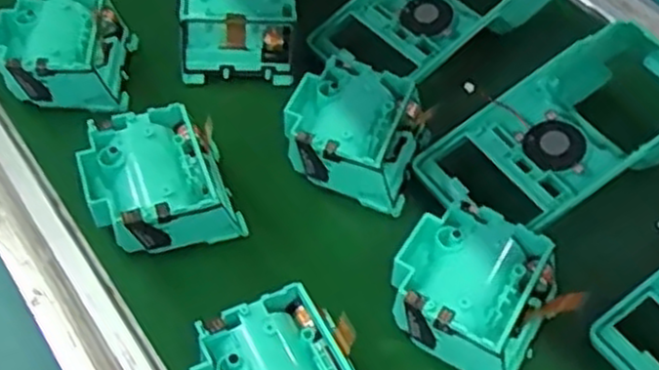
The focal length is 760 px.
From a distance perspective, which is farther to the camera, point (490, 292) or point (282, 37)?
point (282, 37)

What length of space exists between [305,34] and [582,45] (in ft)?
0.58

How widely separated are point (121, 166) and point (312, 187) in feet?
0.37

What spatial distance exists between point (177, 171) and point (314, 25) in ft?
0.56

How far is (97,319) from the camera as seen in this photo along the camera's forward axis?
38.5cm

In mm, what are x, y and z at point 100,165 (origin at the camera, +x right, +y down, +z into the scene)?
(-126, -11, 408)

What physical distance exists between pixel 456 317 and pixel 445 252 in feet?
0.14

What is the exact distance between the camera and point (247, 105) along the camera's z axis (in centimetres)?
50.7

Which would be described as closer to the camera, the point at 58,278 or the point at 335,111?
the point at 58,278

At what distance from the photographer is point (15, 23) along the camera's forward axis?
49.0 centimetres

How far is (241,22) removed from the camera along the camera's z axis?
46.2 centimetres

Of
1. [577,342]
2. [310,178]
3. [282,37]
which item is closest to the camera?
[577,342]

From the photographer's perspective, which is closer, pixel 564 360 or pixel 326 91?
pixel 564 360

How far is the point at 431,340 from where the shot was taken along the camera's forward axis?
37.1cm

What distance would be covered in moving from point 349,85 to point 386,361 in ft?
0.55

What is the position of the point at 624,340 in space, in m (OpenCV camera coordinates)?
(0.150, 0.079, 0.396)

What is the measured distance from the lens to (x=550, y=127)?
1.525ft

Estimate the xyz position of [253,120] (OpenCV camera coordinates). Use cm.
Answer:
(-5.1, -4.3, 50.4)

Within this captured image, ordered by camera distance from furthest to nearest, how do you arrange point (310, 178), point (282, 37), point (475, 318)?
point (282, 37)
point (310, 178)
point (475, 318)

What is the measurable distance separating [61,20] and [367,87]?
0.20 m

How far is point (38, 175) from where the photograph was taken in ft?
1.44

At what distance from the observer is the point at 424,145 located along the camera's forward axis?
46.8 cm

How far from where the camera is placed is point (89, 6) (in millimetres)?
499
